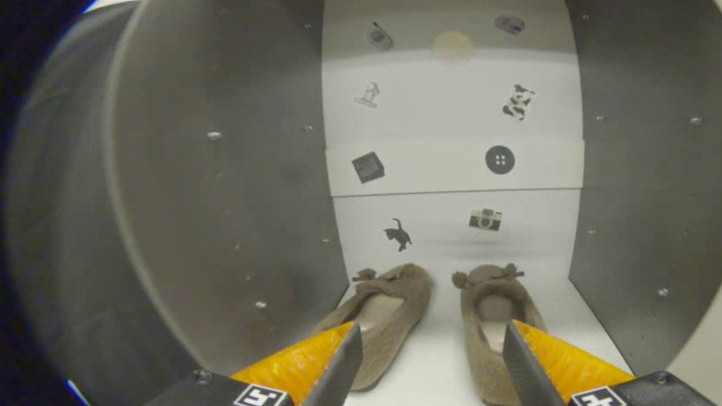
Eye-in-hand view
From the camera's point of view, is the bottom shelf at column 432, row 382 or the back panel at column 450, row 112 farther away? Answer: The back panel.
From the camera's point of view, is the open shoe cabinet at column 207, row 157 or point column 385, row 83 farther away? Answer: Point column 385, row 83.
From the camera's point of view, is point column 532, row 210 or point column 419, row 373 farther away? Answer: Point column 532, row 210.
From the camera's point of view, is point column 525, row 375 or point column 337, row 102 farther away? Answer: Point column 337, row 102.
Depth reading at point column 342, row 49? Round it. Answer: 0.35 m.
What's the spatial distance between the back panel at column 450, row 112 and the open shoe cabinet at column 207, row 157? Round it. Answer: 0.28 m.
